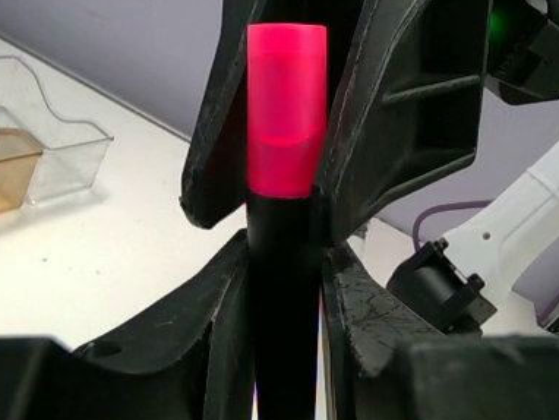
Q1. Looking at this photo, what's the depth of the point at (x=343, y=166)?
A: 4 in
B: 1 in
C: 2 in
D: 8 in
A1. A

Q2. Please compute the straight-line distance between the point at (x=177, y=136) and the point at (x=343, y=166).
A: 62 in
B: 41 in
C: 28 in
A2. C

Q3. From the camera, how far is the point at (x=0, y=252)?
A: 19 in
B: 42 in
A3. A

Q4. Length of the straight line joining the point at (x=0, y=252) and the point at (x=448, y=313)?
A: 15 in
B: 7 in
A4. A

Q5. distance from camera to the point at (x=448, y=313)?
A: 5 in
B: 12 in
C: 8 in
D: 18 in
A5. D

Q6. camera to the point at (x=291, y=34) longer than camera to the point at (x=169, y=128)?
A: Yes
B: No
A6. B

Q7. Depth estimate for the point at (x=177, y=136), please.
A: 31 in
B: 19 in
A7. A

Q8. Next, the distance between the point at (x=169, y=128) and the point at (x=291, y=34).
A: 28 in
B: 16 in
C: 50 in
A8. A

